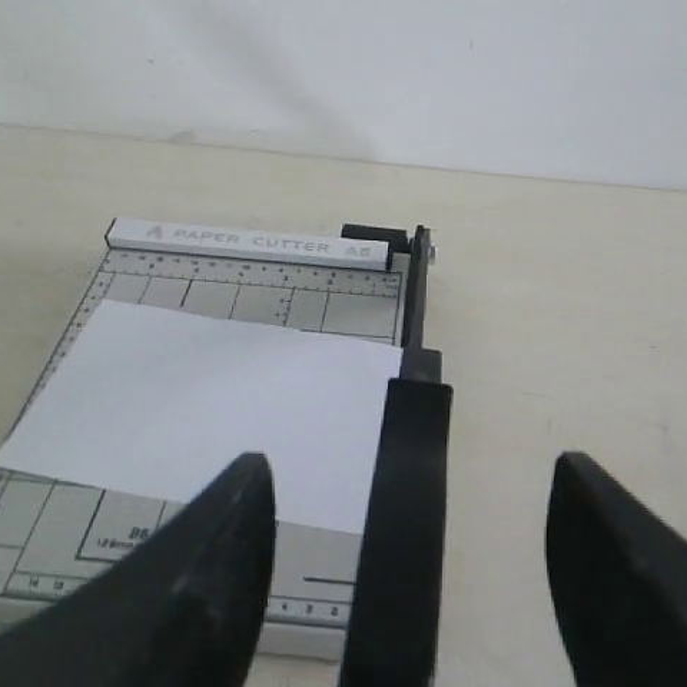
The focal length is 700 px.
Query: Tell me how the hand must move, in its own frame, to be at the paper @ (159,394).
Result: left 12.3 cm, down 8.7 cm, forward 21.2 cm
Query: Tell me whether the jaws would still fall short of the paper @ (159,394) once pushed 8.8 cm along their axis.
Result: yes
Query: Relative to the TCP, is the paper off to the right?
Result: no
